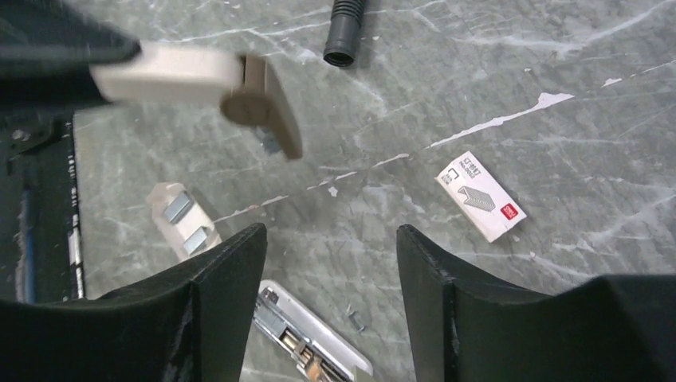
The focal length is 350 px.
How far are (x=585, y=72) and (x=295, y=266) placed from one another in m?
0.24

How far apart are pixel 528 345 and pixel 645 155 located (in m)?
0.23

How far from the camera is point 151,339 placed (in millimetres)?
62

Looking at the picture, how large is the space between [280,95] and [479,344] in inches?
5.64

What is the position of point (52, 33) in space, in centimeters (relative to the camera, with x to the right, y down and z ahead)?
(-11.5, -6.1, 13.5)

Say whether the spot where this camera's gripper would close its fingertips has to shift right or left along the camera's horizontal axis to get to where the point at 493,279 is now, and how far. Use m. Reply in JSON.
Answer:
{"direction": "right", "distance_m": 0.042}

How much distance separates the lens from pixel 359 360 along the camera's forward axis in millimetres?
229

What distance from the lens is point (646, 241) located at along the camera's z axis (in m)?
0.20

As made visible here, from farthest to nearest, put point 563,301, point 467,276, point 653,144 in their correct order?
point 653,144, point 467,276, point 563,301

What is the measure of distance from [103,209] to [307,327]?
0.24m

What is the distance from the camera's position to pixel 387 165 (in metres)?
0.26

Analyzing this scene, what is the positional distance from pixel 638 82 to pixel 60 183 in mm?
499

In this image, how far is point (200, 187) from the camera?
0.30 m

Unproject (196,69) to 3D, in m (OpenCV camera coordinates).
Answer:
(-0.064, -0.052, 0.149)

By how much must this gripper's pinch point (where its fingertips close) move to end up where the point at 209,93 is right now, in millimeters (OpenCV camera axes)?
(-54, -61, 3)

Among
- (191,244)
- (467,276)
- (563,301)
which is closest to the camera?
(563,301)

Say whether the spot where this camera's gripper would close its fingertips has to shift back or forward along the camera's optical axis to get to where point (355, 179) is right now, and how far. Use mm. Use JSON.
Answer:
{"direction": "forward", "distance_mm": 113}

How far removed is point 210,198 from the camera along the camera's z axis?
296mm

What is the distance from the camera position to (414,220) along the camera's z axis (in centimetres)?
24.5

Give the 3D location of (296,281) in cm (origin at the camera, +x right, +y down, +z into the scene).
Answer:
(-3.6, 7.0, 26.2)

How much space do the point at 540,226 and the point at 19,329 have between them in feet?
0.80

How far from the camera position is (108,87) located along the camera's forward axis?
0.486ft

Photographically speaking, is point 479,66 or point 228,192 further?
point 228,192

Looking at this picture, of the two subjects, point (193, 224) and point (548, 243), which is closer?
point (548, 243)

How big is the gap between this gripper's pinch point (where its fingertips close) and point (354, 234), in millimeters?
108

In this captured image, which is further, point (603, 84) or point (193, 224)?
point (193, 224)

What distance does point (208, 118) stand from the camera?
0.31 metres
